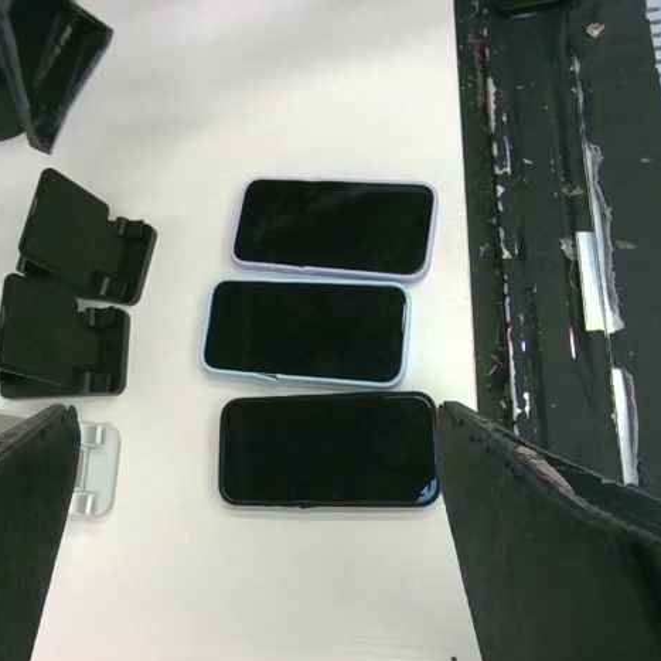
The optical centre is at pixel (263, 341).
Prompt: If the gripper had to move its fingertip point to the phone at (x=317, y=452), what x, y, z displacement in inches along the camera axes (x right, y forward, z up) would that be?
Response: [1.5, 10.5, -2.2]

